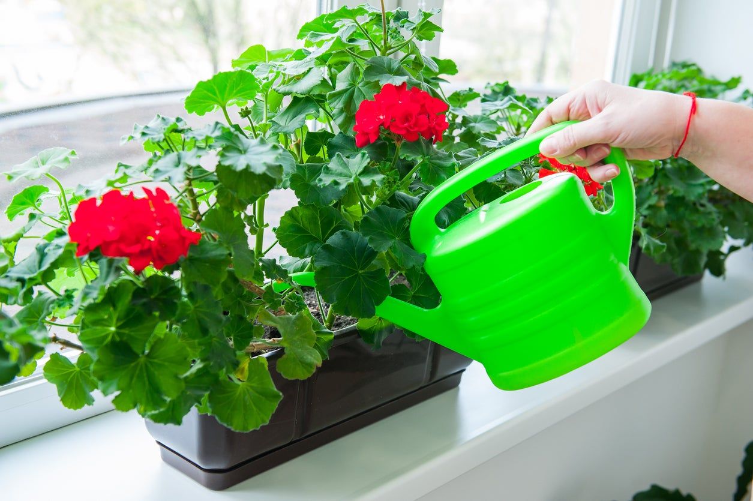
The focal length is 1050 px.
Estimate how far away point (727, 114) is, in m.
1.06
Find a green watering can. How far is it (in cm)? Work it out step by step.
Pixel: (525, 273)
Endpoints: (294, 279), (628, 255)
Size in the image = sqrt((628 - 294)^2 + (279 - 255)^2) = 335 px
Real size ≈ 28.0 cm
Distance from the camera = focal length * real size / size in the image = 1050 * 28.0 / 335 = 87.8 cm
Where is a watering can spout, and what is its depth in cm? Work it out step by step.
Pixel: (396, 312)
Endpoints: (274, 283), (461, 348)
Size in the image = sqrt((461 - 274)^2 + (348 - 283)^2) = 198 px
Real size ≈ 18.0 cm
Distance from the camera = focal length * real size / size in the image = 1050 * 18.0 / 198 = 95.5 cm
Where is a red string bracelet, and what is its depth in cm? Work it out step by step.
Pixel: (689, 119)
Endpoints: (676, 158), (693, 92)
Size in the image = sqrt((693 - 676)^2 + (158 - 92)^2) = 68 px
Real size ≈ 6.8 cm
Distance from the camera = focal length * real size / size in the image = 1050 * 6.8 / 68 = 105.0 cm
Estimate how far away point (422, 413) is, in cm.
116.1
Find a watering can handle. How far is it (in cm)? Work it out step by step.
Pixel: (501, 164)
Endpoints: (421, 201), (632, 185)
Size in the image = sqrt((632 - 421)^2 + (201 - 185)^2) = 212 px
Real size ≈ 18.2 cm
Distance from the camera = focal length * real size / size in the image = 1050 * 18.2 / 212 = 90.1 cm
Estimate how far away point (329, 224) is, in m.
0.98
